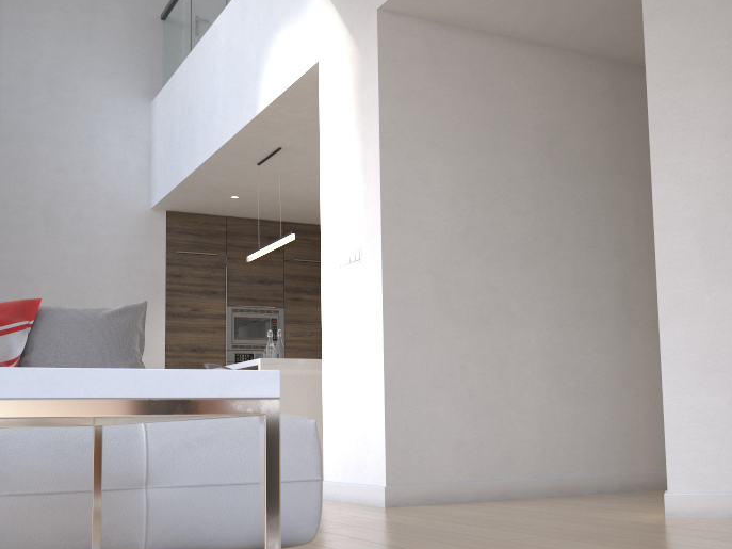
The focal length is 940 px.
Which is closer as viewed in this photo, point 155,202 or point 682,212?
point 682,212

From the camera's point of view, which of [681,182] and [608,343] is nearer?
[681,182]

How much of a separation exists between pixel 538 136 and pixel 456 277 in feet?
3.26

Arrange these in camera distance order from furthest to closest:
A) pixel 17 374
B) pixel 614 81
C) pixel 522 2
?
1. pixel 614 81
2. pixel 522 2
3. pixel 17 374

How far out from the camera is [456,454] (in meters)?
4.70

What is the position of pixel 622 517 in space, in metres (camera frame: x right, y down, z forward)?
(1.03, 0.97, 3.71)

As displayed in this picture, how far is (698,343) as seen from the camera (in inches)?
146

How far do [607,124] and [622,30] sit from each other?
0.56 meters

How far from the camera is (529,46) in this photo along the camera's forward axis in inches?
209

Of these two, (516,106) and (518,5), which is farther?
(516,106)

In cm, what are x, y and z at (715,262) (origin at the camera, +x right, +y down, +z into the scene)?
(140, -5, 372)

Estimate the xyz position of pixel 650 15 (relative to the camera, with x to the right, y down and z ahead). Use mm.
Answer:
(1191, -1082, 3958)

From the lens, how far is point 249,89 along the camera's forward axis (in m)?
6.66

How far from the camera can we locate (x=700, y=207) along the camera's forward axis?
149 inches

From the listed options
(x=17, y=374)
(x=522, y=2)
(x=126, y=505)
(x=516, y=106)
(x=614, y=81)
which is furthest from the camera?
(x=614, y=81)

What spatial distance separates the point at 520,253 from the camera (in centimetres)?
506

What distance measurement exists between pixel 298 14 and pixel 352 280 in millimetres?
1888

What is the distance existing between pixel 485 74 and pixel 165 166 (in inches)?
170

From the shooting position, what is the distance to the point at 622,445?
17.0ft

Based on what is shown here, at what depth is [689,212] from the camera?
12.4ft

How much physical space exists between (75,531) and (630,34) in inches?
161

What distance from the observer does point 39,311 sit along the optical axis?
322cm

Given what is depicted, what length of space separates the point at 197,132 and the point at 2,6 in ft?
8.30
